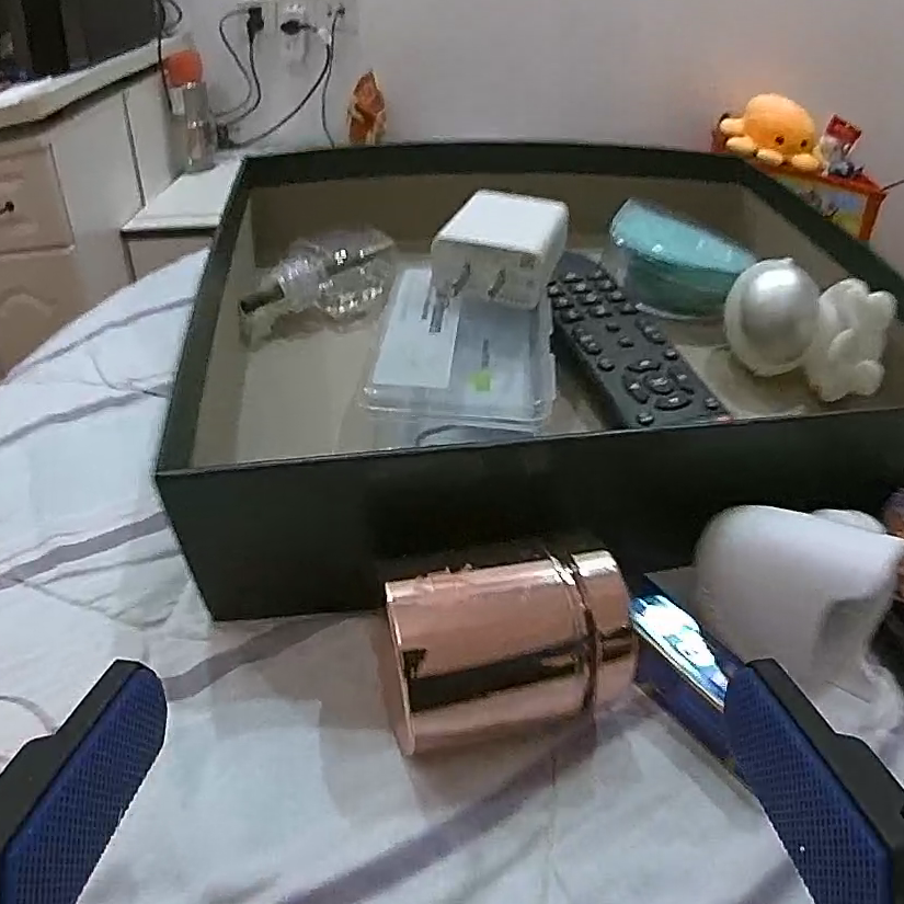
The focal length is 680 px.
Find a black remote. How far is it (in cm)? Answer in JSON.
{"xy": [640, 379], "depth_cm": 23.2}
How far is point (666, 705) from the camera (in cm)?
15.7
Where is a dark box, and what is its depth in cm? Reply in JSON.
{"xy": [287, 507], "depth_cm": 14.9}
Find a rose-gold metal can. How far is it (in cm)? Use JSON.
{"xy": [494, 641], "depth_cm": 13.3}
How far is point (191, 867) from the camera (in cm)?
12.5
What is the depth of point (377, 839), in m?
0.134
